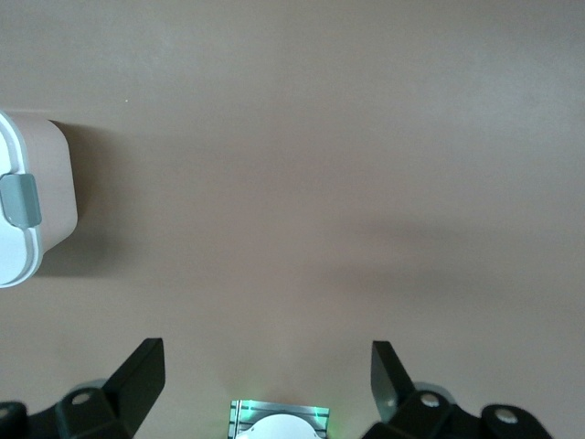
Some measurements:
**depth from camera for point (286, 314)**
63.3 cm

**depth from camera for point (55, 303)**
62.0 cm

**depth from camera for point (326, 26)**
51.2 cm

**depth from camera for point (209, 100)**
53.5 cm

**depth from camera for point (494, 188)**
58.0 cm

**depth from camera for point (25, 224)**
41.8 cm

